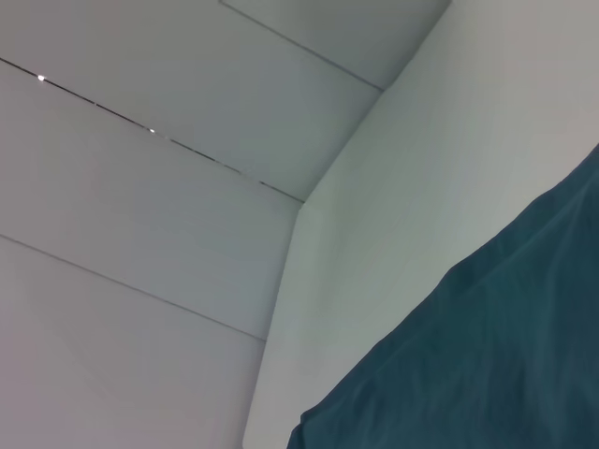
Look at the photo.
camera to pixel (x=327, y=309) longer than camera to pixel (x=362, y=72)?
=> No.
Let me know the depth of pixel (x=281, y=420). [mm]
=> 837
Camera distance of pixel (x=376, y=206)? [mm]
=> 837
